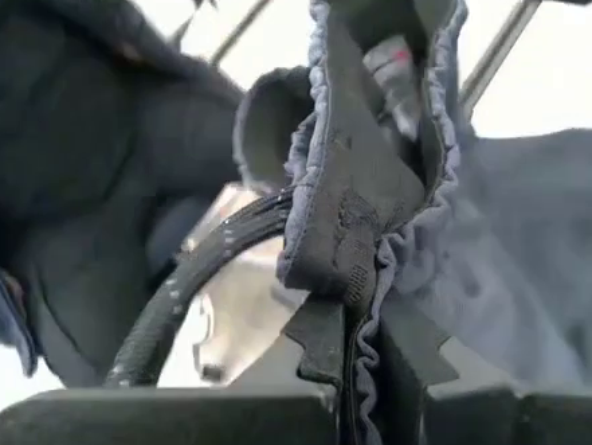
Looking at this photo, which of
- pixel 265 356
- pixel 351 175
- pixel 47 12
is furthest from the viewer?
pixel 47 12

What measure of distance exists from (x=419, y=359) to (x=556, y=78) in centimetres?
32.8

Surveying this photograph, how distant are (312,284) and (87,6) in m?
0.724

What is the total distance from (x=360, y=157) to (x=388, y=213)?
0.015 m

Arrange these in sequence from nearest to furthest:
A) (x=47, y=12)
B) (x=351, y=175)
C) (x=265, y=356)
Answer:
(x=265, y=356)
(x=351, y=175)
(x=47, y=12)

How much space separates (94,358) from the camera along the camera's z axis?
27.82 inches

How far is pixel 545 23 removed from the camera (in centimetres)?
34.2

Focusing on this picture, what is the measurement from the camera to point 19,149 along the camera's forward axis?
67.6cm

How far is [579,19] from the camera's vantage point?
1.086ft

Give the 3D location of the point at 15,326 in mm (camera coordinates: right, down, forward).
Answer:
(-429, 158, 670)

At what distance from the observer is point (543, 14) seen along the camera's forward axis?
0.349m

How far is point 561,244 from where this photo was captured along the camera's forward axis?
0.219 metres

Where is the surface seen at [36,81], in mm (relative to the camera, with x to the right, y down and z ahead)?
(-397, -216, 672)

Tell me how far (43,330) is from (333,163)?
756mm

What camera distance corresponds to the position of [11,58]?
0.650 meters

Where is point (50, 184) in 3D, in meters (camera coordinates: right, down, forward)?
(-0.393, -0.060, 0.702)

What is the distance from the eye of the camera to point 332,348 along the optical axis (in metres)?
0.069

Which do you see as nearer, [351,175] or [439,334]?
[439,334]

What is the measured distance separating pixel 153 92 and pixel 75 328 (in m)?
0.413

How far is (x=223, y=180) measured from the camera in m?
0.810

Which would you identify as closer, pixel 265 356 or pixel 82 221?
pixel 265 356

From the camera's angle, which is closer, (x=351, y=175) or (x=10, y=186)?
(x=351, y=175)

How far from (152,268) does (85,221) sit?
14.3cm
